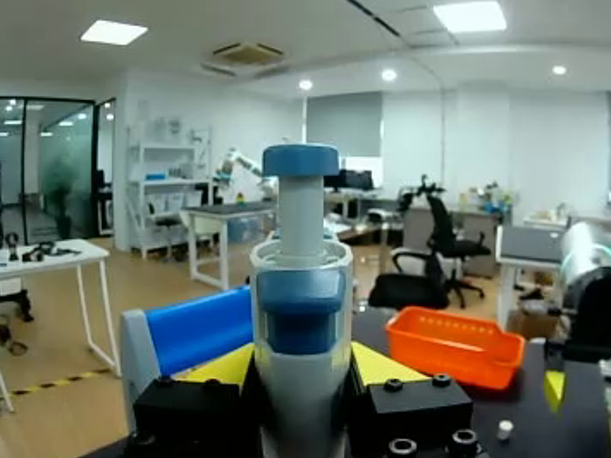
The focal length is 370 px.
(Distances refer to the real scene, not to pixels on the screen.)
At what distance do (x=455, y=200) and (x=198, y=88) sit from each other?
13.929 feet

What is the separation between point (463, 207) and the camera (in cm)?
396.5

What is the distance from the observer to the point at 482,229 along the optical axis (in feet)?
11.950

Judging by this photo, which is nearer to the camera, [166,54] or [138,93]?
[166,54]

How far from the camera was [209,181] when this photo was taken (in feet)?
16.978

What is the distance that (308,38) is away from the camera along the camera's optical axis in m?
3.649

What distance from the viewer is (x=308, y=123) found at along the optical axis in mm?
6506

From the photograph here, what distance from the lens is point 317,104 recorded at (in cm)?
634.0

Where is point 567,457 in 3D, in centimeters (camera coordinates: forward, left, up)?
(37.5, -40.7, -36.3)

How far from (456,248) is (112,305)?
306.9cm

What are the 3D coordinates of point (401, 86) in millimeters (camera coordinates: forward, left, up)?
(5317, -1530, 2222)

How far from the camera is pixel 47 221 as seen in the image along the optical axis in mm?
4776

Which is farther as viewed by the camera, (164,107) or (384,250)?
(164,107)

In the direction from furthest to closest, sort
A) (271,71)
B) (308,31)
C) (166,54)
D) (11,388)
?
(271,71), (166,54), (308,31), (11,388)

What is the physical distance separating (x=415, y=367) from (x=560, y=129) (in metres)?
5.116

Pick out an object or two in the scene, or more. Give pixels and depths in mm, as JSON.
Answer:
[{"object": "pipette", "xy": [302, 400], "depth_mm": 90}]

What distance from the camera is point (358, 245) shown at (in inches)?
215.56

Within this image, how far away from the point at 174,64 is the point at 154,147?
1.205 meters
